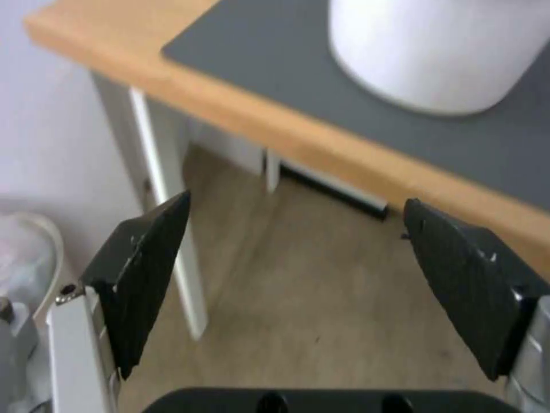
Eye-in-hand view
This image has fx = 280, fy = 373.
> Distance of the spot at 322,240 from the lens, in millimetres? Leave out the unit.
1062
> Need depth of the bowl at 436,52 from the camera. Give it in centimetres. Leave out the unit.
20.3
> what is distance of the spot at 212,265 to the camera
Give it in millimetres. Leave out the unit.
1004
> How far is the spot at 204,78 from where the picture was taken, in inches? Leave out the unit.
9.9
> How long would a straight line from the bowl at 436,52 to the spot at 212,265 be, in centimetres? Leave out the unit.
90.2
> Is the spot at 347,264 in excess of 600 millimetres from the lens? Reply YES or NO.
YES
